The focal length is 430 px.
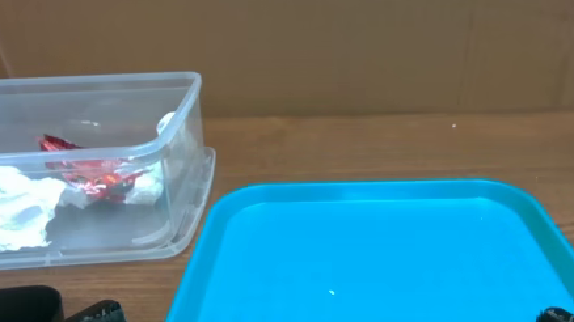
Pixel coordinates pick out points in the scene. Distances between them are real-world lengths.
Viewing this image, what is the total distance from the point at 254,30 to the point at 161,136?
28.8 cm

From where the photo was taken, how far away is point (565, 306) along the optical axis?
27.8cm

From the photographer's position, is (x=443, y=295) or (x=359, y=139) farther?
(x=359, y=139)

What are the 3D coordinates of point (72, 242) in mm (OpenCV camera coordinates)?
(-176, 68, 370)

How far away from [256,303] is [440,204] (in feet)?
0.654

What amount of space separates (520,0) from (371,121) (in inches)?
9.55

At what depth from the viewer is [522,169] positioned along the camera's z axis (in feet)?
1.463

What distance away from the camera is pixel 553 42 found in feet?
1.750

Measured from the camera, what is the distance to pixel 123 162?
32.3 cm

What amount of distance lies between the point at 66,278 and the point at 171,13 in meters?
0.355

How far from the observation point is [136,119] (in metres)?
0.480

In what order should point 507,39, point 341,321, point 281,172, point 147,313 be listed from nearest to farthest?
point 341,321 < point 147,313 < point 281,172 < point 507,39

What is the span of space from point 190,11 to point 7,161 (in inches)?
12.40

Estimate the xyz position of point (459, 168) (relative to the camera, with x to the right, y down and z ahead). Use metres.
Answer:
(0.193, 0.008, 0.459)

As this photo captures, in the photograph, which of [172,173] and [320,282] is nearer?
[320,282]

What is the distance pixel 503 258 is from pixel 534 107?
1.139 ft

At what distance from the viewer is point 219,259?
1.169ft

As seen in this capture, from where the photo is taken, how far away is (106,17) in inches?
22.97

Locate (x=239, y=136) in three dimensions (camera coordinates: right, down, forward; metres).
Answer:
(-0.060, -0.031, 0.567)

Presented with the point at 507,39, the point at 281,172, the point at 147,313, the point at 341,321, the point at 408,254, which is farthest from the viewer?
the point at 507,39

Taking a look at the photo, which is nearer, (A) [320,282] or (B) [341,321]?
(B) [341,321]

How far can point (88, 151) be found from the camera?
0.317 meters

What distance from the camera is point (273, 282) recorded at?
0.330 metres
